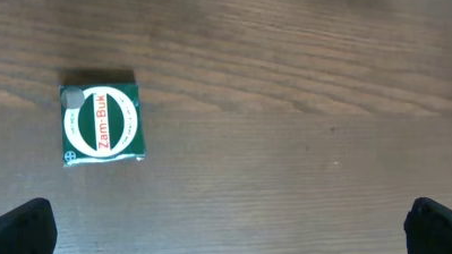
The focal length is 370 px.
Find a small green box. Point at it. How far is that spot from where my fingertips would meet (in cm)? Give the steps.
Where the fingertips would meet: pixel (223, 220), depth ≈ 9.5 cm
Small green box: pixel (100, 107), depth ≈ 29.5 cm
Forward = object depth − fingertip depth = 29.5 − 9.5 = 20.0 cm
Right of the fingertips ≈ -10.1 cm
Down from the fingertips ≈ -2.0 cm
Distance = √(forward² + right² + down²) = √(20.0² + (-10.1)² + (-2.0)²) = 22.5 cm
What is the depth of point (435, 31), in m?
0.474
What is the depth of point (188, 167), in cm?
33.6
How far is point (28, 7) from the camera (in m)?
0.311
